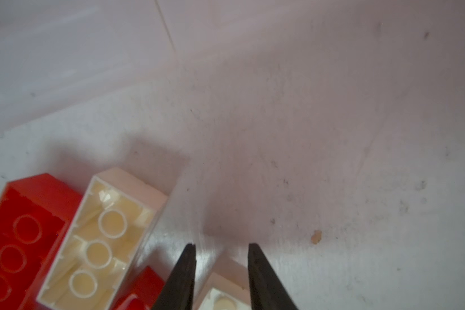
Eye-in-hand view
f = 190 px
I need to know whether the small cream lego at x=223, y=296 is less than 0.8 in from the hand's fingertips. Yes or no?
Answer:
no
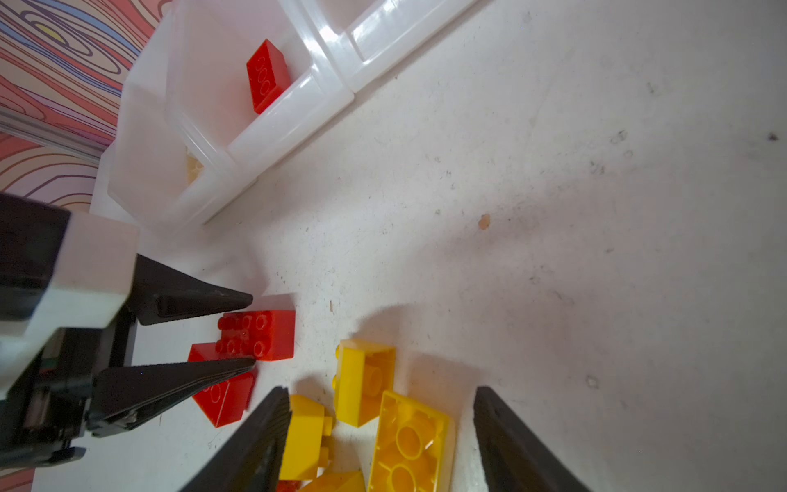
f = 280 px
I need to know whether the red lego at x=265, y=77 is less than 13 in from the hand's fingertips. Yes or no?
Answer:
yes
